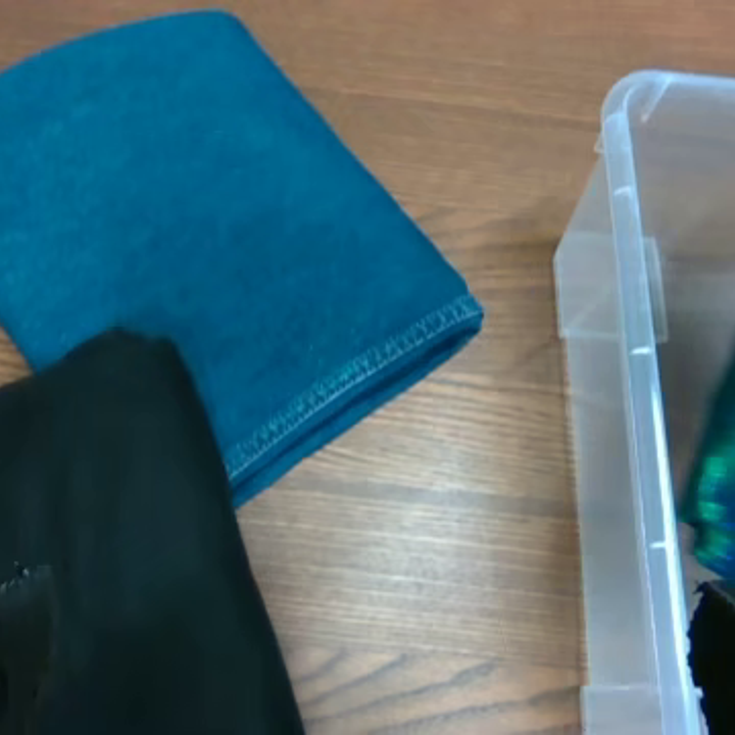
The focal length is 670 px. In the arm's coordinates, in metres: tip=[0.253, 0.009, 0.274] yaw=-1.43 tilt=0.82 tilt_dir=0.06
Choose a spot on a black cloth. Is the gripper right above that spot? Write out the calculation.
Black cloth: pixel (78, 476)
Going straight down, the gripper lands at: (319, 615)
Offset right in the picture ≈ -0.114 m
Offset up in the picture ≈ 0.059 m
Picture right, in the arm's axes = (cos(yaw), sin(yaw)) = (cos(-1.43), sin(-1.43)) = (0.140, -0.990)
Picture up, in the arm's axes = (-sin(yaw), cos(yaw)) = (0.990, 0.140)
Move = offset right × picture right + offset up × picture up = -0.114 × (0.140, -0.990) + 0.059 × (0.990, 0.140) = (0.042, 0.121) m
Target = tip + move = (0.253, 0.009) + (0.042, 0.121) = (0.295, 0.130) m
Distance to move = √(0.042² + 0.121²) = 0.128 m
Lined up (within 0.02 m)? 0.128 ≥ 0.02, so no
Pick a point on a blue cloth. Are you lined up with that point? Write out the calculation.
Blue cloth: pixel (148, 201)
Going straight down, the gripper lands at: (319, 615)
Offset right in the picture ≈ -0.108 m
Offset up in the picture ≈ 0.222 m
Picture right, in the arm's axes = (cos(yaw), sin(yaw)) = (cos(-1.43), sin(-1.43)) = (0.140, -0.990)
Picture up, in the arm's axes = (-sin(yaw), cos(yaw)) = (0.990, 0.140)
Move = offset right × picture right + offset up × picture up = -0.108 × (0.140, -0.990) + 0.222 × (0.990, 0.140) = (0.205, 0.138) m
Target = tip + move = (0.253, 0.009) + (0.205, 0.138) = (0.458, 0.147) m
Distance to move = √(0.205² + 0.138²) = 0.247 m
Lined up (within 0.02 m)? 0.247 ≥ 0.02, so no
